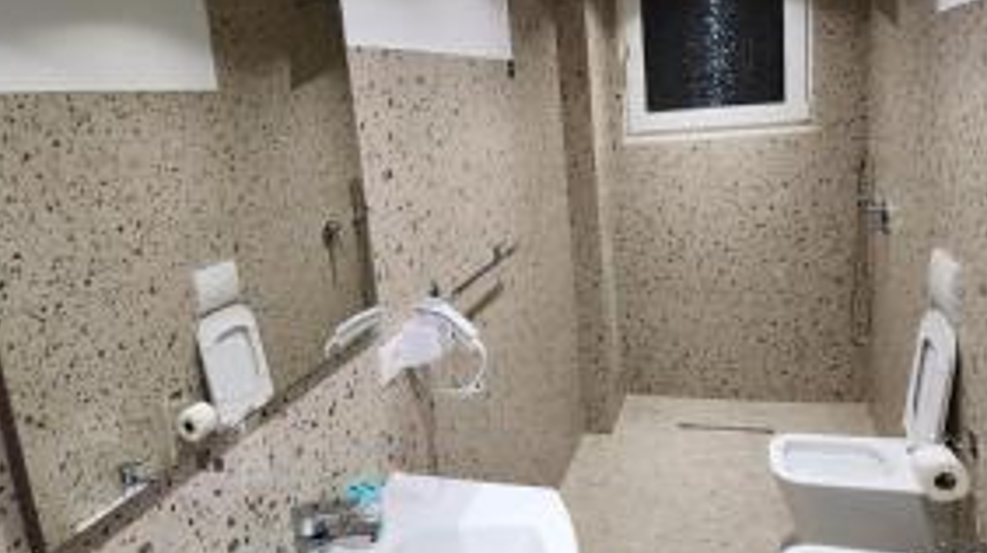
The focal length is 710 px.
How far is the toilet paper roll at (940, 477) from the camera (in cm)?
189.0
